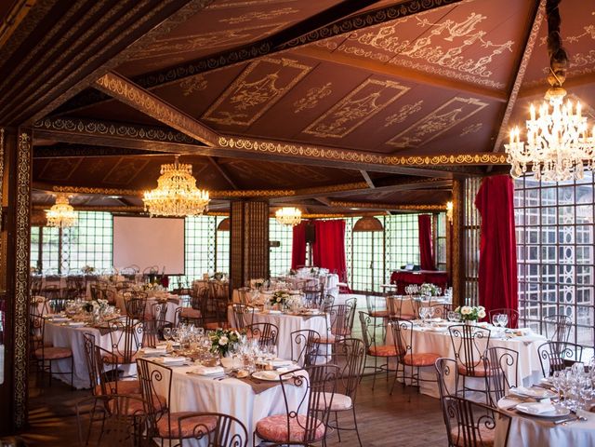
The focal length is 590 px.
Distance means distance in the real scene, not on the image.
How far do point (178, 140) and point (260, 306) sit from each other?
3.69 metres

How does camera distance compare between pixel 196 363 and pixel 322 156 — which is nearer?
pixel 196 363

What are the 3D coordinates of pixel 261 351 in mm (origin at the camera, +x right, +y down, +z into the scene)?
(-351, 1254, 5836)

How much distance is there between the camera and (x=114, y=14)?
10.8ft

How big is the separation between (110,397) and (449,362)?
4702 mm

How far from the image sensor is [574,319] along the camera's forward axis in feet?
29.6

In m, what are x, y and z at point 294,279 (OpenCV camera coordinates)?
(-0.10, 1.67, 17.62)

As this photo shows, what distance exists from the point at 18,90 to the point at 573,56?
5721 mm

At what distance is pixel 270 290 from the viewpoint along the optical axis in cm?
1319

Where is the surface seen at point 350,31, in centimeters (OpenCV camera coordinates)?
(43, -156, 483)

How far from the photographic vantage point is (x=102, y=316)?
867cm

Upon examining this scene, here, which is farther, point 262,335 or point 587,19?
point 262,335

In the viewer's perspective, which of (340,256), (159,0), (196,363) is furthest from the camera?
(340,256)

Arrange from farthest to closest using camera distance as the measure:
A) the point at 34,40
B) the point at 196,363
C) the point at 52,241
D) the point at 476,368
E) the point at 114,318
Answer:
the point at 52,241 > the point at 114,318 > the point at 476,368 > the point at 196,363 > the point at 34,40

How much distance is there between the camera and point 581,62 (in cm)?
680

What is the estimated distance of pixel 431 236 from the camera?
2073 centimetres

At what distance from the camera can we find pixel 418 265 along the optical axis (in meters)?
20.0

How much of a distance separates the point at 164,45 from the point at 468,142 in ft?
19.2

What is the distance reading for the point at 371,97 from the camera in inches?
291

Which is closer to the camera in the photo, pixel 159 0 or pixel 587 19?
pixel 159 0

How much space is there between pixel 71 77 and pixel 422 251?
57.5 ft

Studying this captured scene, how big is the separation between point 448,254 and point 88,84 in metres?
15.9

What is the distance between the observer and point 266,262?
641 inches
